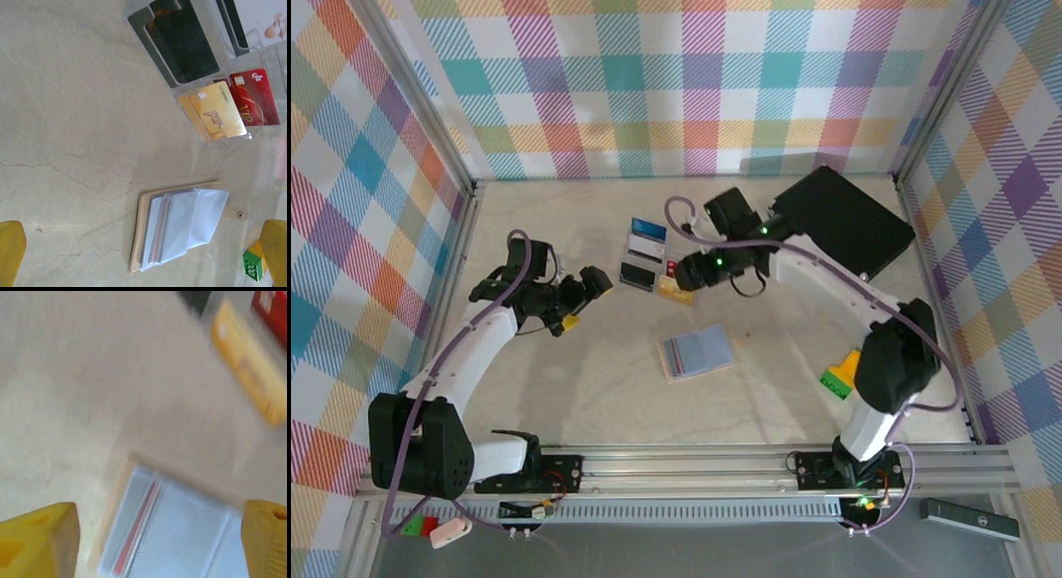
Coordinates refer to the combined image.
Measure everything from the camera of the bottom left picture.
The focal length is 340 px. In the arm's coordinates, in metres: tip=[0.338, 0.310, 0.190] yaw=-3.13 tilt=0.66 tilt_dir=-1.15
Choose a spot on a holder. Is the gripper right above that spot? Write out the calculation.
Holder: pixel (180, 546)
Where the gripper would land: (227, 468)
Gap right in the image: about -0.037 m
Gap up in the image: about -0.059 m
Image right, in the arm's axes = (cos(yaw), sin(yaw)) = (cos(-3.13), sin(-3.13)) = (-1.000, -0.012)
Image up, in the arm's axes = (-sin(yaw), cos(yaw)) = (0.012, -1.000)
Move = gap right * image right + gap up * image up = -0.037 * (-1.000, -0.012) + (-0.059) * (0.012, -1.000) = (0.036, 0.059) m
New position = tip + move = (0.338, 0.310) + (0.036, 0.059) = (0.374, 0.369) m
Distance to move = sqrt(0.036^2 + 0.059^2) = 0.069 m
Lined up (within 0.02 m)? 0.069 >= 0.02, so no
